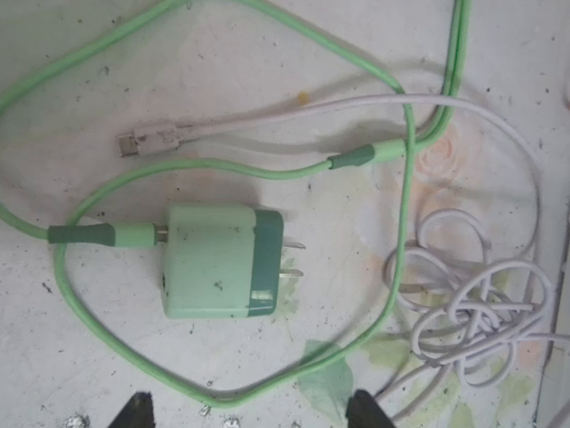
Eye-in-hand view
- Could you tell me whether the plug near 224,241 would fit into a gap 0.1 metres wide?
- yes
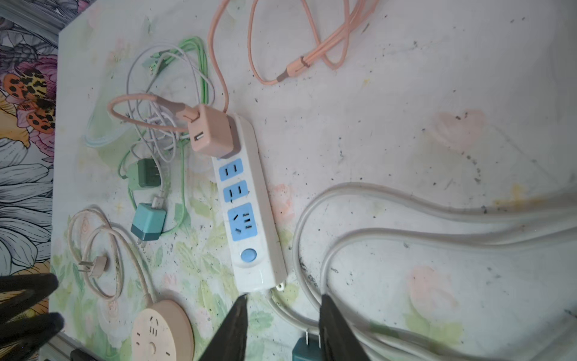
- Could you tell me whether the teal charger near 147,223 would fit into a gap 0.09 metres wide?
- yes
